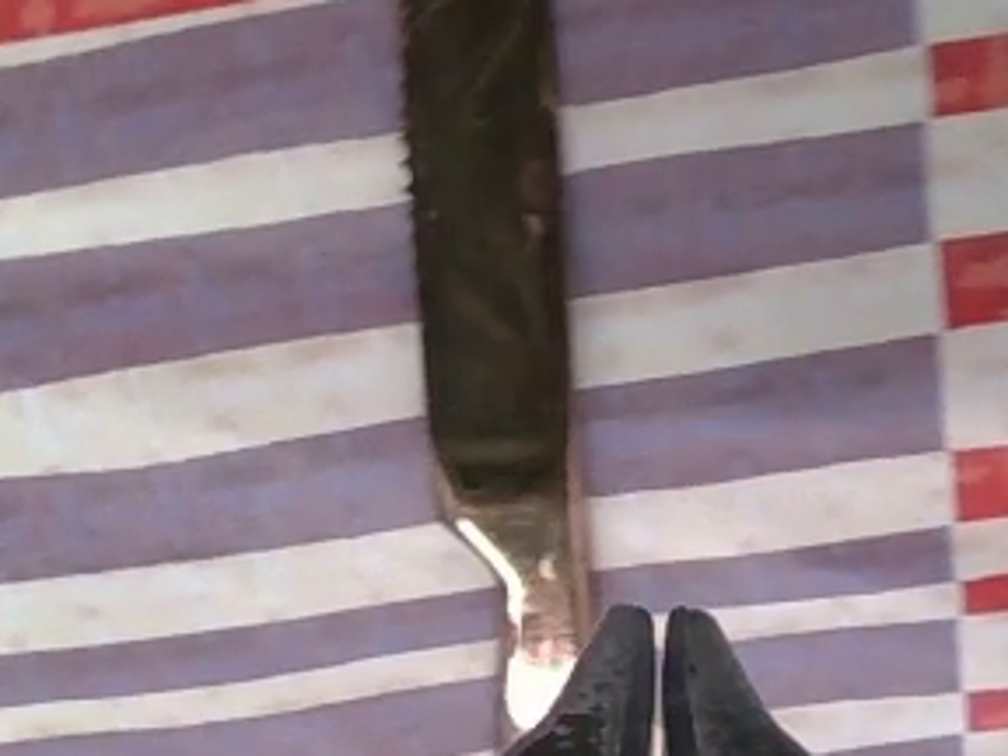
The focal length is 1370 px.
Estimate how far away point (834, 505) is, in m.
0.181
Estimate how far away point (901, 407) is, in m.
0.177
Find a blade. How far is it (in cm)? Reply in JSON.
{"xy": [477, 5], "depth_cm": 16.0}
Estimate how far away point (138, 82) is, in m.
0.163
